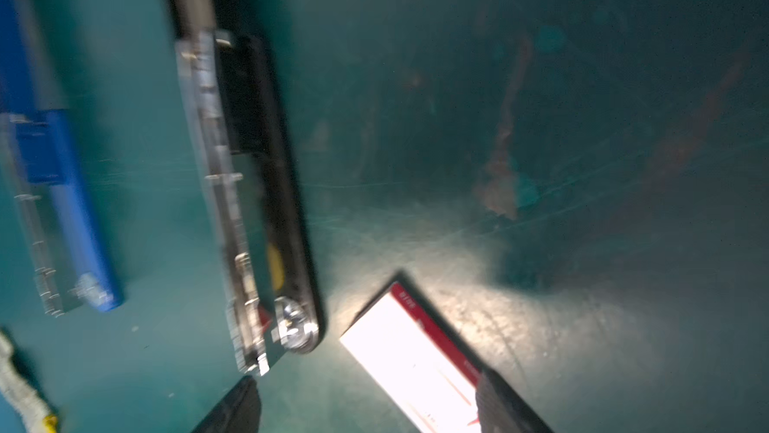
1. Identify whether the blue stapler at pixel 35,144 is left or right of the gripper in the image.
left
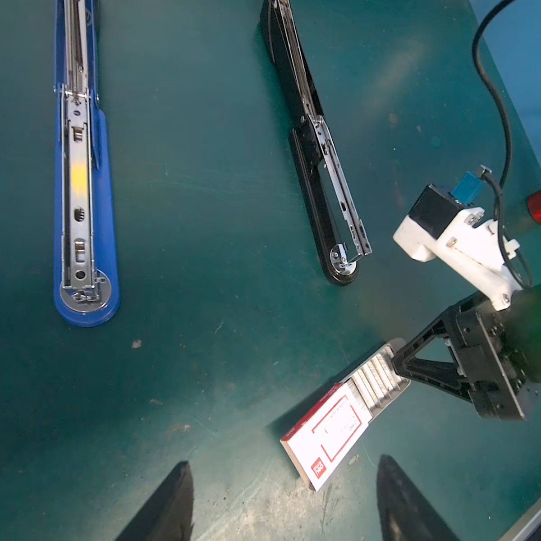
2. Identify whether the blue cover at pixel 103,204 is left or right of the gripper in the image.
left
